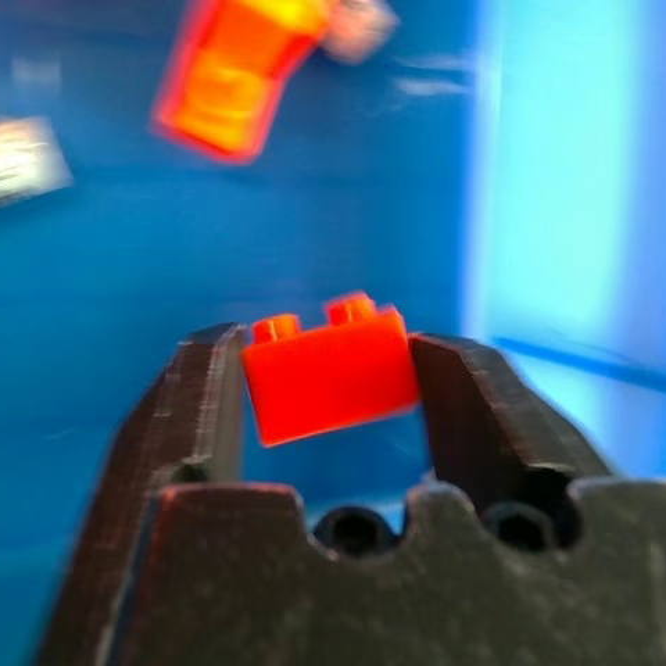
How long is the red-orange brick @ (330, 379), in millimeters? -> Approximately 33 mm.
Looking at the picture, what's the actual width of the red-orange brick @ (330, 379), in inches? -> 0.8 in, roughly.
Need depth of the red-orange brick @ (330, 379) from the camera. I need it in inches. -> The red-orange brick @ (330, 379) sits about 4.3 in away.
